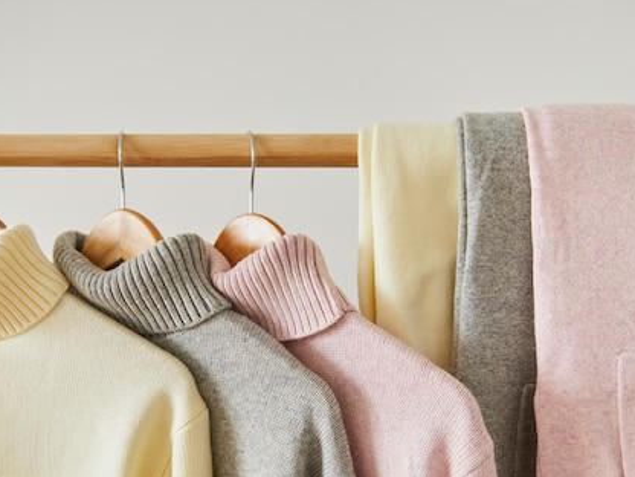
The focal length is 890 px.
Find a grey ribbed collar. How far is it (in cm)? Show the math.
Position in the image: (145, 285)
Endpoints: (58, 268), (226, 298)
Span in the image = √((226 - 58)² + (298 - 268)²) = 171 px
Physical span ≈ 17.6 cm
Distance = focal length · physical span / span in the image = 890 · 17.6 / 171 = 91.6 cm
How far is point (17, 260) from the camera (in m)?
0.909
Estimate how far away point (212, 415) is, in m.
0.924
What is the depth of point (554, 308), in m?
0.877
